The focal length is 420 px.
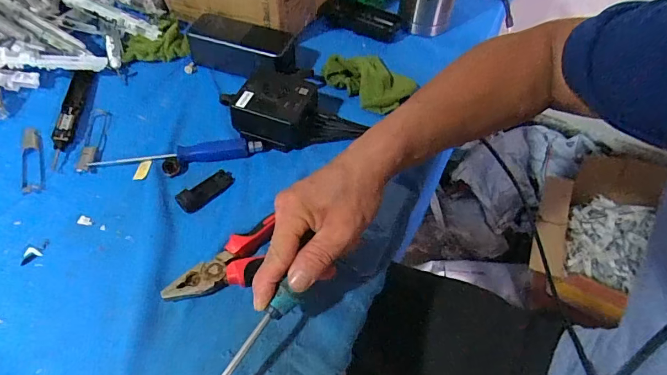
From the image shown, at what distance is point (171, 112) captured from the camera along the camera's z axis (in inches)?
19.14

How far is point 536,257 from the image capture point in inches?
34.50

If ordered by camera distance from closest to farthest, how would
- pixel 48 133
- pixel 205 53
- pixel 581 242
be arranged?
1. pixel 48 133
2. pixel 205 53
3. pixel 581 242

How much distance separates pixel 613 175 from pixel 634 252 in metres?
0.185

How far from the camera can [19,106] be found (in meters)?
0.488

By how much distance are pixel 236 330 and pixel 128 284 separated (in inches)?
4.24

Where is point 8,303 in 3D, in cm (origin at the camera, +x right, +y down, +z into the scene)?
(-27.7, 9.8, 35.5)

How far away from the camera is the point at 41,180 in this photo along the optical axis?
0.426 meters

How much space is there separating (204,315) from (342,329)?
0.390 feet

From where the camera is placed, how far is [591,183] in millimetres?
1011

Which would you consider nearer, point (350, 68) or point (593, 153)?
point (350, 68)

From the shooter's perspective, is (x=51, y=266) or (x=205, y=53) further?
(x=205, y=53)

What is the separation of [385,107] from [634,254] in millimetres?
796

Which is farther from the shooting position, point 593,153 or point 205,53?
point 593,153

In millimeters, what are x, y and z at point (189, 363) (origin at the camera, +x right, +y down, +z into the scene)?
(-115, 141, 335)

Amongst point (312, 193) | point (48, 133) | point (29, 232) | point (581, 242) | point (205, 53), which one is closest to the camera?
point (312, 193)

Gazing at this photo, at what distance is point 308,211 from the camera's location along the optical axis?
1.008 ft

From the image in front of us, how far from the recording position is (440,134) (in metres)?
0.356

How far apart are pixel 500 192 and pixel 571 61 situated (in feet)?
2.416

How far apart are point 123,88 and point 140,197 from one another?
168 mm

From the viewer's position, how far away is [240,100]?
44.5 centimetres

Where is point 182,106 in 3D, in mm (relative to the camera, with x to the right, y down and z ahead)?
(-177, -96, 490)

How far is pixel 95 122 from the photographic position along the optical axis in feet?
1.545
